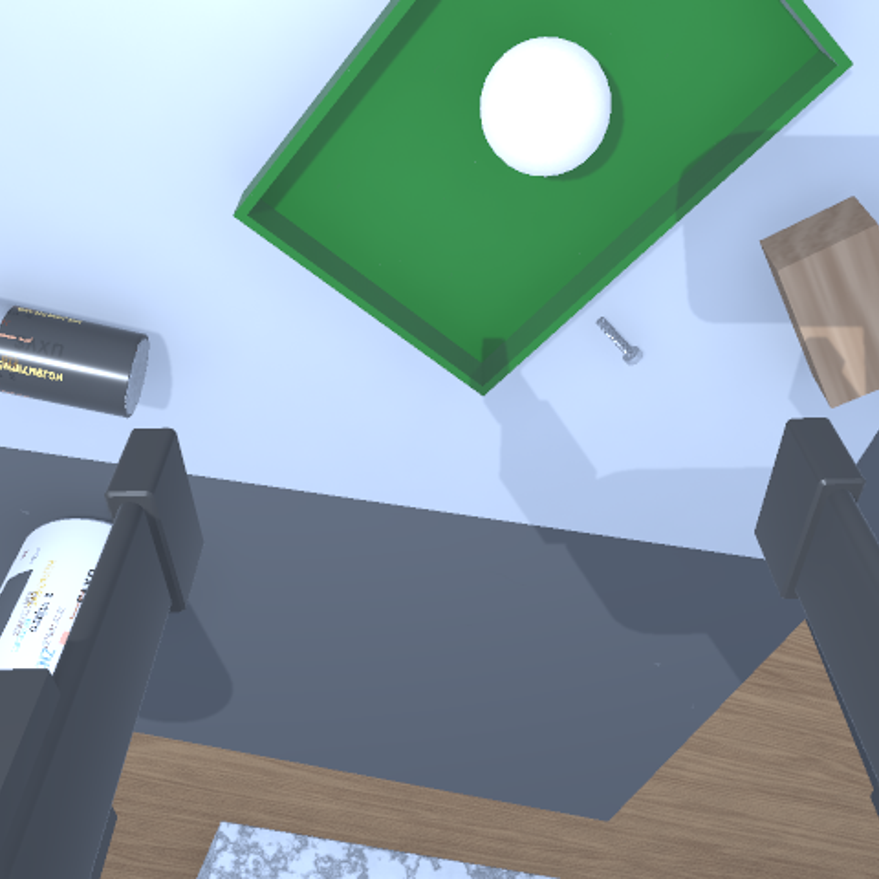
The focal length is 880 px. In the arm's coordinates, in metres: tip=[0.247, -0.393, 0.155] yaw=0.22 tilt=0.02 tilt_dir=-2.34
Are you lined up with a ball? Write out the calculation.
Ball: at (544, 107)
Going straight down, the gripper lands at: (463, 92)
Error right in the image ≈ 0.022 m
Error up in the image ≈ 0.008 m
Image right, in the arm's axes = (cos(yaw), sin(yaw)) = (cos(0.22), sin(0.22)) = (0.976, 0.218)
Image up, in the arm's axes = (-sin(yaw), cos(yaw)) = (-0.218, 0.976)
Move = error right × image right + error up × image up = 0.022 × (0.976, 0.218) + 0.008 × (-0.218, 0.976) = (0.020, 0.013) m
Goal = tip + move = (0.247, -0.393) + (0.020, 0.013) = (0.267, -0.380) m
Length of the move = √(0.020² + 0.013²) = 0.024 m
Lined up (within 0.02 m)? 0.024 ≥ 0.02, so no
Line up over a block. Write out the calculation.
Block: at (843, 301)
Going straight down, the gripper lands at: (463, 92)
Error right in the image ≈ 0.135 m
Error up in the image ≈ -0.067 m
Image right, in the arm's axes = (cos(yaw), sin(yaw)) = (cos(0.22), sin(0.22)) = (0.976, 0.218)
Image up, in the arm's axes = (-sin(yaw), cos(yaw)) = (-0.218, 0.976)
Move = error right × image right + error up × image up = 0.135 × (0.976, 0.218) + (-0.067) × (-0.218, 0.976) = (0.146, -0.036) m
Goal = tip + move = (0.247, -0.393) + (0.146, -0.036) = (0.393, -0.429) m
Length of the move = √(0.146² + (-0.036)²) = 0.150 m
Already lined up (within 0.02 m)? 0.150 ≥ 0.02, so no
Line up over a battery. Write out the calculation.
Battery: at (48, 358)
Going straight down, the gripper lands at: (463, 92)
Error right in the image ≈ -0.150 m
Error up in the image ≈ -0.084 m
Image right, in the arm's axes = (cos(yaw), sin(yaw)) = (cos(0.22), sin(0.22)) = (0.976, 0.218)
Image up, in the arm's axes = (-sin(yaw), cos(yaw)) = (-0.218, 0.976)
Move = error right × image right + error up × image up = -0.150 × (0.976, 0.218) + (-0.084) × (-0.218, 0.976) = (-0.128, -0.115) m
Goal = tip + move = (0.247, -0.393) + (-0.128, -0.115) = (0.119, -0.508) m
Length of the move = √((-0.128)² + (-0.115)²) = 0.172 m
Already lined up (within 0.02 m)? 0.172 ≥ 0.02, so no
